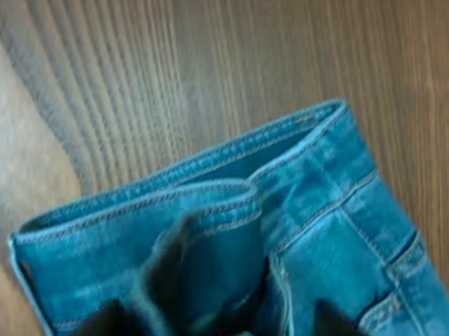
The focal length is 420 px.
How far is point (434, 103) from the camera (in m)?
0.226
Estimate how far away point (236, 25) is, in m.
0.204
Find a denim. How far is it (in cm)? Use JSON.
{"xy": [294, 204], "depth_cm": 19.6}
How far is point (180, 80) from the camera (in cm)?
20.0
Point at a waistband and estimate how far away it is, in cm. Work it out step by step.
Location: (275, 176)
Edges: (27, 290), (369, 154)
Span in pixels = √((369 − 27)² + (290 − 154)²) = 368 px
True span ≈ 17.2 cm
Depth = focal length × true span ÷ span in pixels = 420 × 17.2 ÷ 368 = 19.6 cm
